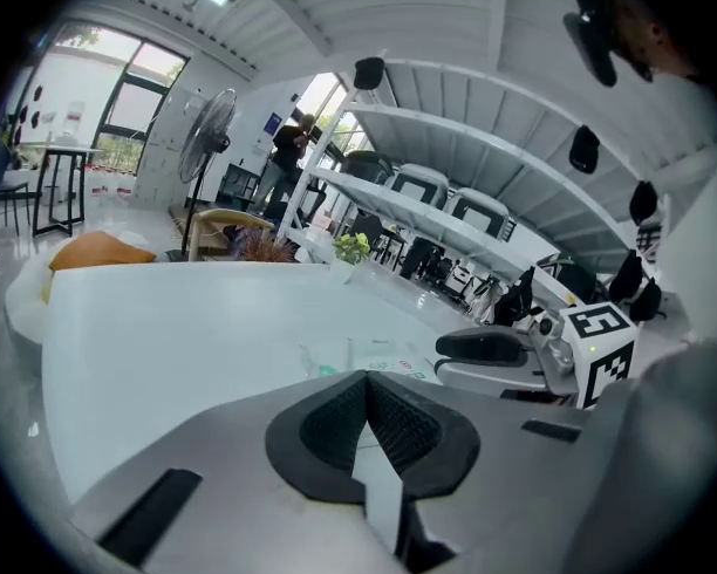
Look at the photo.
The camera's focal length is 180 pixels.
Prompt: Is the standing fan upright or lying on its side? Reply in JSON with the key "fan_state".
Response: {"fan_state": "upright"}

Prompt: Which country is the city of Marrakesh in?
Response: Morocco

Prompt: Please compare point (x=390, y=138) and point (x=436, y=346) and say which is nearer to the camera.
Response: point (x=436, y=346)

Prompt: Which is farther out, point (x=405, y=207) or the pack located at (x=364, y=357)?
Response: point (x=405, y=207)

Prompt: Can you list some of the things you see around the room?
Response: Fan, shelving, bags, caps, potted plant, white table

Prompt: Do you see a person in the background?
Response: Yes, near the shelving

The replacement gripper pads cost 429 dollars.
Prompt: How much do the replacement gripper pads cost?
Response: The replacement gripper pads cost 429 dollars.

